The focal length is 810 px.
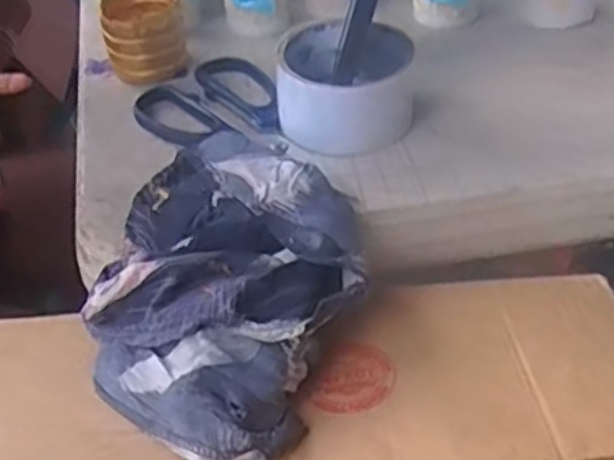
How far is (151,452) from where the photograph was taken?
38.4cm

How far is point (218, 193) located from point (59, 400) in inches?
5.33

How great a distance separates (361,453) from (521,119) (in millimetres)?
247

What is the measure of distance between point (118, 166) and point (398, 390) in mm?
220

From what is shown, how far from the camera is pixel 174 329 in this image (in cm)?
38.9

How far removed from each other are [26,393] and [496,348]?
0.244 metres

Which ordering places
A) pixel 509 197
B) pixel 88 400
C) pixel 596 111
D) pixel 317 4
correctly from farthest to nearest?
pixel 317 4
pixel 596 111
pixel 509 197
pixel 88 400

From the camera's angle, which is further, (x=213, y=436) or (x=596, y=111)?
(x=596, y=111)

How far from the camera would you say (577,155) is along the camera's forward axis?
488 millimetres

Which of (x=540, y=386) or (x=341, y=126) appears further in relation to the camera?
(x=341, y=126)

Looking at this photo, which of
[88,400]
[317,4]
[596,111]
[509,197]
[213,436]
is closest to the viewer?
[213,436]

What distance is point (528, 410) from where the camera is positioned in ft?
1.275

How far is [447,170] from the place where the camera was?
48.4cm

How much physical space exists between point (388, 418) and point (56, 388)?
16.8 cm

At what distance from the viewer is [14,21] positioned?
0.443 metres

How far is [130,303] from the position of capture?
0.404 metres

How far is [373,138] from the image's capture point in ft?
1.642

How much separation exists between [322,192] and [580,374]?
6.20 inches

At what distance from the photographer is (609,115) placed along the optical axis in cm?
52.1

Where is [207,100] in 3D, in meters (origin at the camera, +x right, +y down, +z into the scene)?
(-0.066, -0.085, 0.533)

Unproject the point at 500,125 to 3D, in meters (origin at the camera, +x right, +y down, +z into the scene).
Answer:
(0.120, -0.065, 0.515)

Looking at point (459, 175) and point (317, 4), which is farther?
point (317, 4)

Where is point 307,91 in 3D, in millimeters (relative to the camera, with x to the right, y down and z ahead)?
(0, -82, 484)
